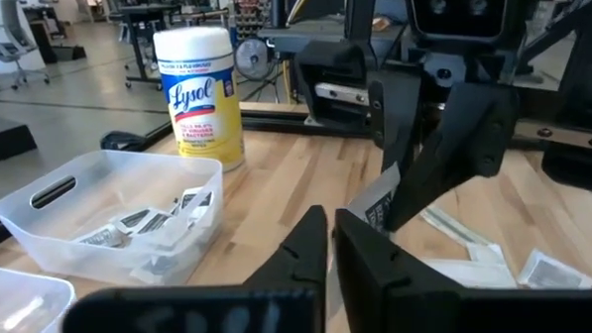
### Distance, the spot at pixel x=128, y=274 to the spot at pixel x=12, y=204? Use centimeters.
14.3cm

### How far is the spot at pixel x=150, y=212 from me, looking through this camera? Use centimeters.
37.8cm

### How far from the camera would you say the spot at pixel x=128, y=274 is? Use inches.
12.5in

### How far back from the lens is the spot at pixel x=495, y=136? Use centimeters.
15.5cm

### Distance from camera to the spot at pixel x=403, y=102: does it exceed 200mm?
no

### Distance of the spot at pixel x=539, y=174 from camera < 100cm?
yes

